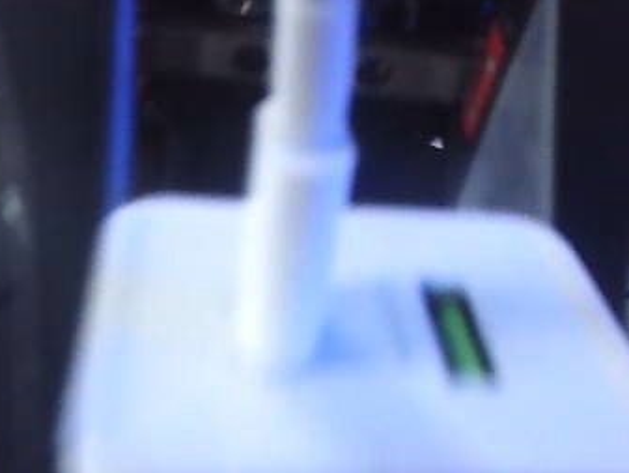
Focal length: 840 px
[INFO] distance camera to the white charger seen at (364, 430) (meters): 0.066
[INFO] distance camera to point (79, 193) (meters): 0.106
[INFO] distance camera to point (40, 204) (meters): 0.105
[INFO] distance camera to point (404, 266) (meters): 0.079
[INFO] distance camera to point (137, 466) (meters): 0.063
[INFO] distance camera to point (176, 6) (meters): 0.144
